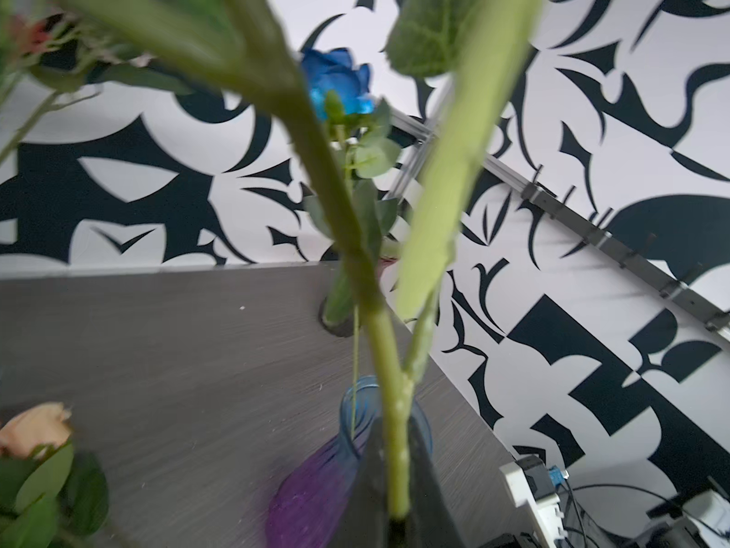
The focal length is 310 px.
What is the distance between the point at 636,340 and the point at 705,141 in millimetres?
352

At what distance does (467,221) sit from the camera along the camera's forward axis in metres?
0.770

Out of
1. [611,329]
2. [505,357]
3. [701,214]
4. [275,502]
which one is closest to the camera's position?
[275,502]

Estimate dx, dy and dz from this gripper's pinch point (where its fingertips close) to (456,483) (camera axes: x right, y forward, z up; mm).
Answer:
(160, 454, -303)

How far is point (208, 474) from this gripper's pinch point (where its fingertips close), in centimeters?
41.0

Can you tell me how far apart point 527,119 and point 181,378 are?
81.7cm

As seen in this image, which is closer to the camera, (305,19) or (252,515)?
(252,515)

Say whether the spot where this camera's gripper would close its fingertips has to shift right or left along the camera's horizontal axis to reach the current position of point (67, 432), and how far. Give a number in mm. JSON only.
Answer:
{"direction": "left", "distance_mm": 311}

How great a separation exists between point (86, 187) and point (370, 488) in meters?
0.614

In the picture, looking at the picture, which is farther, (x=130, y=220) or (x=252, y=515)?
(x=130, y=220)

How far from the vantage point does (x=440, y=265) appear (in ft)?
0.247

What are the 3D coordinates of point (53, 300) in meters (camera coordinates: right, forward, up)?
(-0.439, 0.480, -0.033)

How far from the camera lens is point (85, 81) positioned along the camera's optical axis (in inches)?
16.43

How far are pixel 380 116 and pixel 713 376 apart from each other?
70.6cm

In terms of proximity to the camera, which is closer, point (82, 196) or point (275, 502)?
point (275, 502)

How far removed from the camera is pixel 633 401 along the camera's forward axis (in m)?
0.563

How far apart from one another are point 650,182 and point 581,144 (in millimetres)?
146

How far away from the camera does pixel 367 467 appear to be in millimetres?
73

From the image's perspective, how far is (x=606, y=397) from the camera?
592 mm

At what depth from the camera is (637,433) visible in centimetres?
56.1

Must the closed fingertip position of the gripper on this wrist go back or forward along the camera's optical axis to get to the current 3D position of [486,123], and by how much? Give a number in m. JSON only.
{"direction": "back", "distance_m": 0.036}

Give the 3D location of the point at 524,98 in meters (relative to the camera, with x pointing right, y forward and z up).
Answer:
(0.371, 0.665, 0.381)

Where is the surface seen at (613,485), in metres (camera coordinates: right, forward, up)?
(0.509, 0.594, -0.404)

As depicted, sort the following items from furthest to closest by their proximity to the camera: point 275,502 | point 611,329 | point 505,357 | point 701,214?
point 505,357 → point 611,329 → point 701,214 → point 275,502

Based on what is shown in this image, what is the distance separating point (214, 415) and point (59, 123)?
0.415 m

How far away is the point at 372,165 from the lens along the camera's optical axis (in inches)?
9.55

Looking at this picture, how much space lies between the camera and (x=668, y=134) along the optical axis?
501 mm
